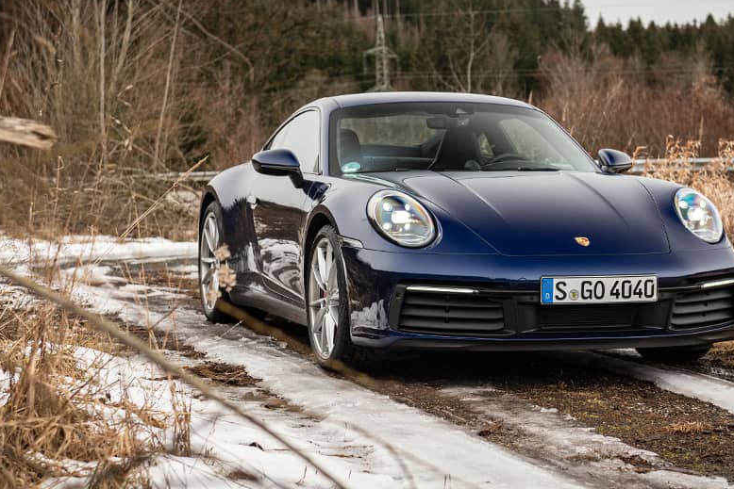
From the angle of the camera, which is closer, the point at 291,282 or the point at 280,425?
the point at 280,425

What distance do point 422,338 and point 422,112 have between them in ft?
6.11

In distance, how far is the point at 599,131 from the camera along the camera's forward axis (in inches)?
553

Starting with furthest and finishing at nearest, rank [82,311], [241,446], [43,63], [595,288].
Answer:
[43,63] → [595,288] → [241,446] → [82,311]

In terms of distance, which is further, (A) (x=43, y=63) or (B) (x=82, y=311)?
(A) (x=43, y=63)

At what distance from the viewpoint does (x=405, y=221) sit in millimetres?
5195

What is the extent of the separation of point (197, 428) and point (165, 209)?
10.4 meters

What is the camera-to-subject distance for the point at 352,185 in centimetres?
563

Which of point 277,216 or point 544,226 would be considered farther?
point 277,216

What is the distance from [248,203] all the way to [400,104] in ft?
3.76

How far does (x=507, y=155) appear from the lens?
6335mm

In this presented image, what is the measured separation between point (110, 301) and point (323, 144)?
7.60 feet

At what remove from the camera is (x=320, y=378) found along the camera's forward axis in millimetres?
5389

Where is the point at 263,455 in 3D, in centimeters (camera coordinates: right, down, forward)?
(-33, 67, 361)

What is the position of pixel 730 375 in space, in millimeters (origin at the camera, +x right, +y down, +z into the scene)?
(1755, 634, 5407)

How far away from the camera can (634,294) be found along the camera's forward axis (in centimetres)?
500

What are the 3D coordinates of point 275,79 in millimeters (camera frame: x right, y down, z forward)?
(-3436, -6236, 42679)

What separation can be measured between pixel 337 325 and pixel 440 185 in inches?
33.6

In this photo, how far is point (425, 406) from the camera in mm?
4703

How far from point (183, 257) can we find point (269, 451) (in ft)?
26.7

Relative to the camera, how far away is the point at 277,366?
5687 millimetres

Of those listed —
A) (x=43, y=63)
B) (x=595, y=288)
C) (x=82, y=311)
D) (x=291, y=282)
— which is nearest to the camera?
(x=82, y=311)

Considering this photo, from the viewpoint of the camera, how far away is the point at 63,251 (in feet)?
14.2
